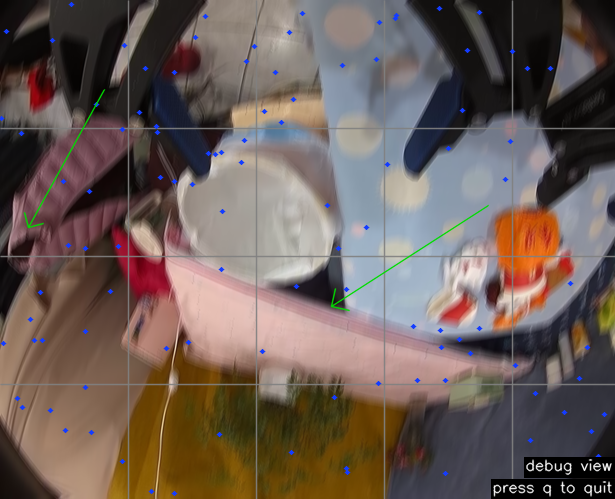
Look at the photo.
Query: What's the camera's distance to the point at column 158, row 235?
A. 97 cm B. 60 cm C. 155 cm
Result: B. 60 cm
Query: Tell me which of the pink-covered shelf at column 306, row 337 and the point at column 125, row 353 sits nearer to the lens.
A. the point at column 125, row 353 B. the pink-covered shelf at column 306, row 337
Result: B. the pink-covered shelf at column 306, row 337
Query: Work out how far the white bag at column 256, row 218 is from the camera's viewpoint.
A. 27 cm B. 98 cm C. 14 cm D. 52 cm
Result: D. 52 cm
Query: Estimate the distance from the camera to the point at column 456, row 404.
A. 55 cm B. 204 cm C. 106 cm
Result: A. 55 cm
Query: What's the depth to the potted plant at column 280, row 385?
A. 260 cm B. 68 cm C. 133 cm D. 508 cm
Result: B. 68 cm
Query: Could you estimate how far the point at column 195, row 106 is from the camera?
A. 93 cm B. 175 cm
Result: A. 93 cm
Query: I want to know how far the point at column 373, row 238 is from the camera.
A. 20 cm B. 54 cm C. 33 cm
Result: C. 33 cm
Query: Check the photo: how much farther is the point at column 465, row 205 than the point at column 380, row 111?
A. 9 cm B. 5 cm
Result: B. 5 cm
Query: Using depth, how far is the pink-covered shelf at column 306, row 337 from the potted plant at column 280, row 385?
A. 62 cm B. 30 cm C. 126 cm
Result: B. 30 cm
